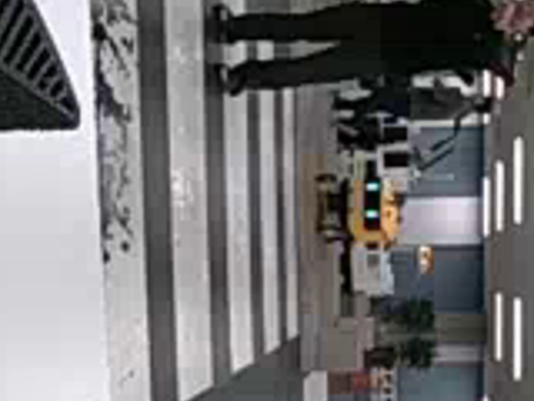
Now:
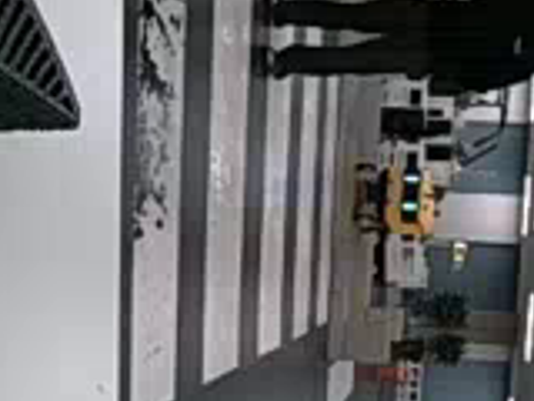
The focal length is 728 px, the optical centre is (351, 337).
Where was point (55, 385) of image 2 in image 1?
out of view
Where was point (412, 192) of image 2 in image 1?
[373, 199]
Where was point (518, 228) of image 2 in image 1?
[480, 229]
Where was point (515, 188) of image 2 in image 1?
[474, 190]
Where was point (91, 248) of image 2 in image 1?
[75, 266]
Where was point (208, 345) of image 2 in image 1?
[182, 366]
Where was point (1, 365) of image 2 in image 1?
out of view
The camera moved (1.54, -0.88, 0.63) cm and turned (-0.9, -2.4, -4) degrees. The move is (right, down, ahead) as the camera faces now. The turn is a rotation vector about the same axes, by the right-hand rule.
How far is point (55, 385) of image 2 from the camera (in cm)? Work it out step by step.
In image 1: out of view, so can't triangulate
Depth by eye ~ 52.0 cm
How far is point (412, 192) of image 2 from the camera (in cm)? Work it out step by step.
In image 1: (373, 199)
Lens distortion: small
Corrected for the turn = (373, 199) rotated by (0.9, 2.4, 4) degrees = (414, 190)
Disparity in x = 414 - 412 = 2 px, too small to triangulate
Depth by eye ~ 687.7 cm
